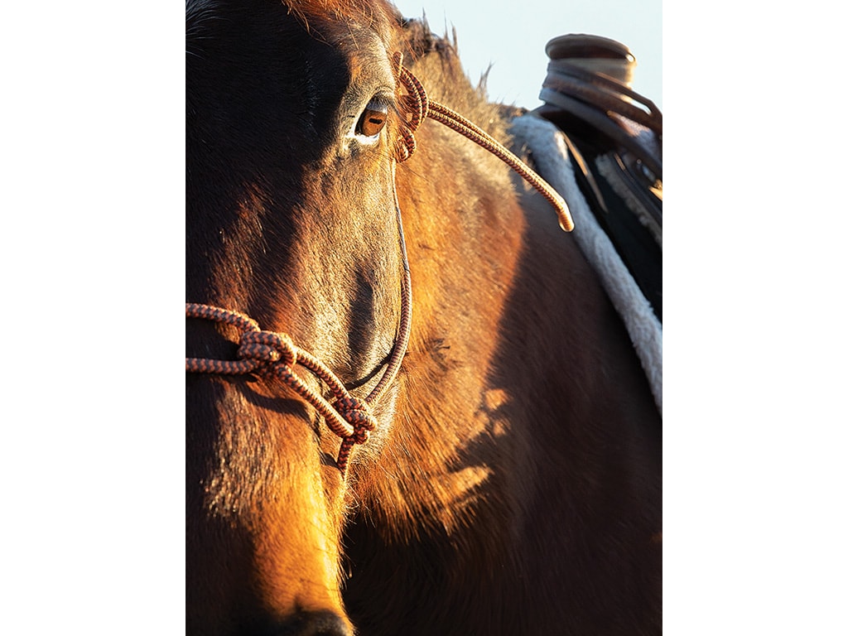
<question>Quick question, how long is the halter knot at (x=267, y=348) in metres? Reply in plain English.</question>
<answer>I'd put the halter knot at (x=267, y=348) at 0.05 meters.</answer>
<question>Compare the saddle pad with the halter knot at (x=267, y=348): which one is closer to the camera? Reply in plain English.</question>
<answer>Should be the halter knot.</answer>
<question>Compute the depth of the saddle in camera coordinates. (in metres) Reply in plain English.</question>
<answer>Close to 1.63 meters.</answer>
